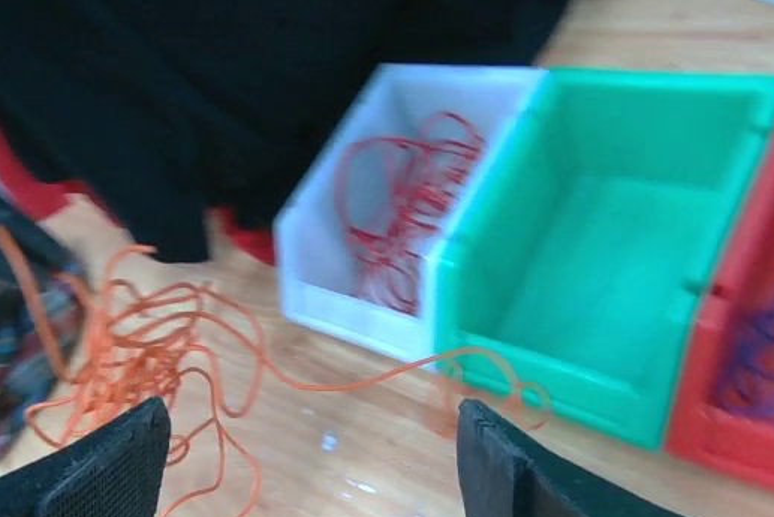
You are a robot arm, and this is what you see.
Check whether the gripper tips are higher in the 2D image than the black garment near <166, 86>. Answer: no
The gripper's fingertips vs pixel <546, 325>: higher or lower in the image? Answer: lower
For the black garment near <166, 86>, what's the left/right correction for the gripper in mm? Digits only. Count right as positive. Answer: -88
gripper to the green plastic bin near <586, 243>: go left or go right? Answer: right
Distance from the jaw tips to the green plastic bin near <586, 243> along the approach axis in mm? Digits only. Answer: 211
